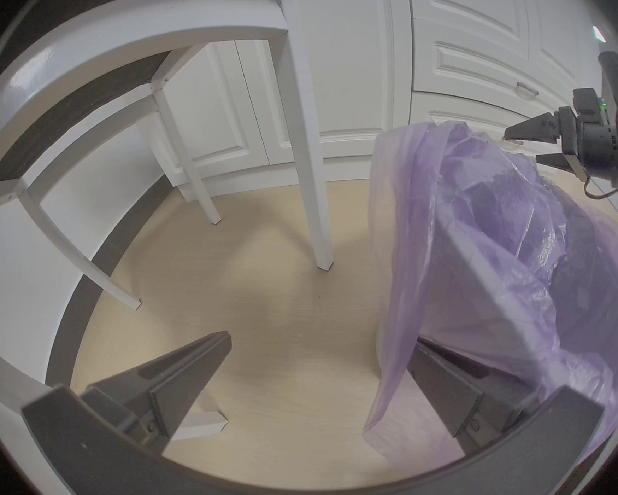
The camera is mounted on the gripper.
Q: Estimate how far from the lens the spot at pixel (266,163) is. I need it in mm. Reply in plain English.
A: In camera coordinates, the spot at pixel (266,163) has a depth of 514 millimeters.
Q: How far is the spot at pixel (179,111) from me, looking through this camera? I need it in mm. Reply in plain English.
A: The spot at pixel (179,111) appears at a camera distance of 377 millimeters.
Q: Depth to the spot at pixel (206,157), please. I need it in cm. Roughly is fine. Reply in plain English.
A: The z-distance from the camera to the spot at pixel (206,157) is 50 centimeters.
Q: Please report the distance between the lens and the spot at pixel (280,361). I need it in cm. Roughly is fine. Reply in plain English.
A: From where the picture was taken, the spot at pixel (280,361) is about 25 centimeters away.
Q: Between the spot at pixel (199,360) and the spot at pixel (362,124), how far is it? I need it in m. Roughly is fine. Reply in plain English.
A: The 3D distance between the spot at pixel (362,124) and the spot at pixel (199,360) comes to 0.54 meters.
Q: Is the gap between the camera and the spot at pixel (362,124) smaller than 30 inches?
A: yes
